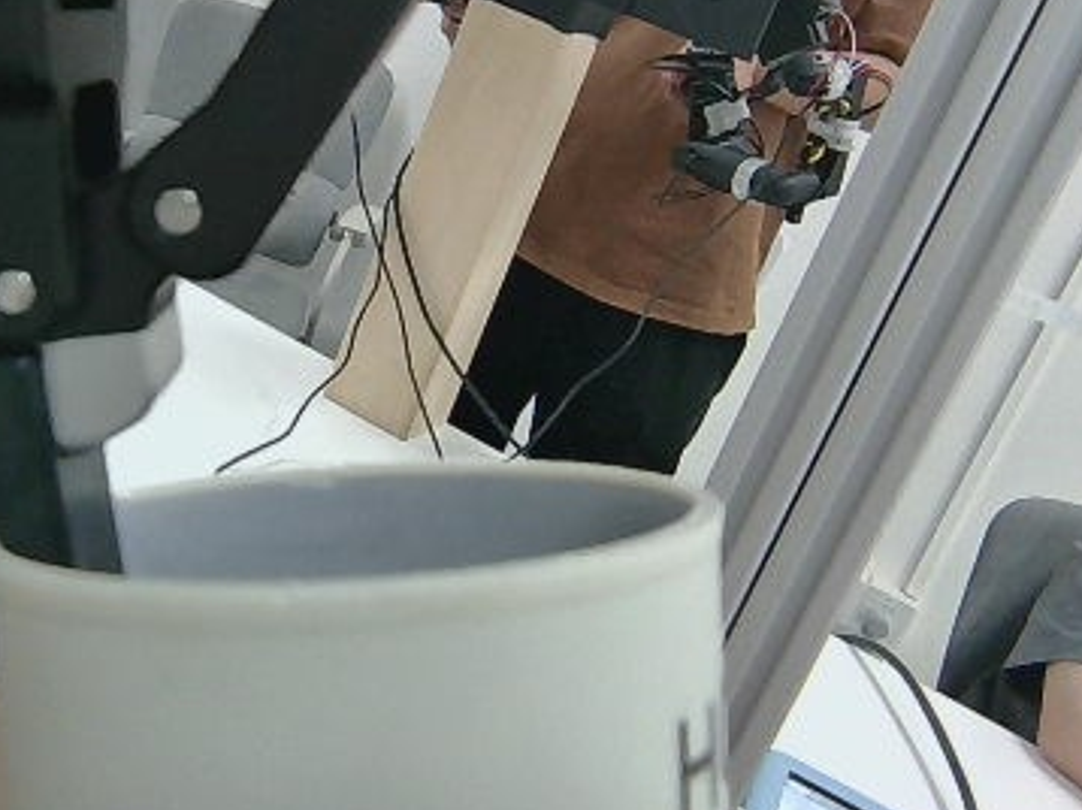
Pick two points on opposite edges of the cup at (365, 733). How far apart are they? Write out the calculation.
Actual span ≈ 6.3 cm
Edges: (5, 741), (721, 727)
Apparent span = √((721 - 5)² + (741 - 727)²) = 716 px
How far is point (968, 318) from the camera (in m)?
0.467
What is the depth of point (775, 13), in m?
1.097
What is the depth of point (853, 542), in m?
0.494
